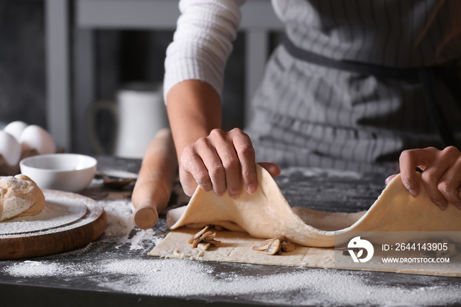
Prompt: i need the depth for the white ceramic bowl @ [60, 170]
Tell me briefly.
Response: The white ceramic bowl @ [60, 170] sits about 1.100 m away.

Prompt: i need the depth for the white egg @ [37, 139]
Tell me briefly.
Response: The white egg @ [37, 139] sits about 1.200 m away.

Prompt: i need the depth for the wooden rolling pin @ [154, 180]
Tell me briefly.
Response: The wooden rolling pin @ [154, 180] sits about 1.081 m away.

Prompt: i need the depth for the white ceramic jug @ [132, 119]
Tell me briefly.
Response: The white ceramic jug @ [132, 119] sits about 2.007 m away.

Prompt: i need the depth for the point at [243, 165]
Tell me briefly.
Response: The point at [243, 165] sits about 0.951 m away.

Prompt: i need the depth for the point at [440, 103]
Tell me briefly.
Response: The point at [440, 103] sits about 1.284 m away.

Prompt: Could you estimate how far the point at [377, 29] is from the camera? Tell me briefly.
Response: Close to 1.274 m.

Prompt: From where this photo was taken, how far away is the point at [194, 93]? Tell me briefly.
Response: Maybe 1.137 m.

